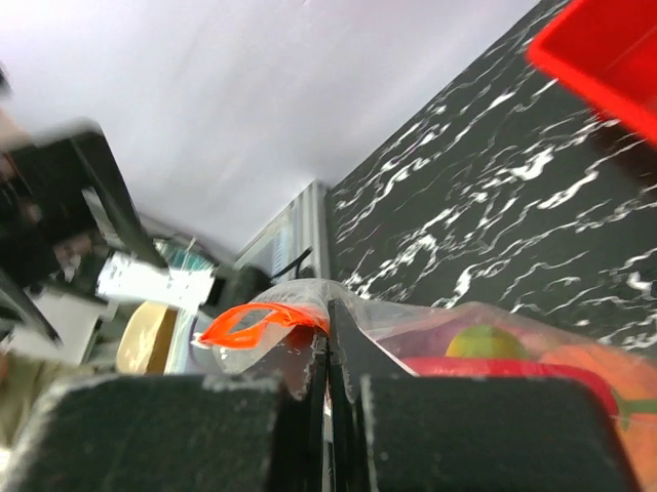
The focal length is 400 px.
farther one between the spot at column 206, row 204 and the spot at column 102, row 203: The spot at column 206, row 204
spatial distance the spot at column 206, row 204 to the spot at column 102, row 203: 0.517 meters
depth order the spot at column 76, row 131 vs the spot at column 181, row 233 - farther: The spot at column 181, row 233
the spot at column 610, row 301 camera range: 0.303 meters
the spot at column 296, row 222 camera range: 0.770 meters
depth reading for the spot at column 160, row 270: 0.310 meters
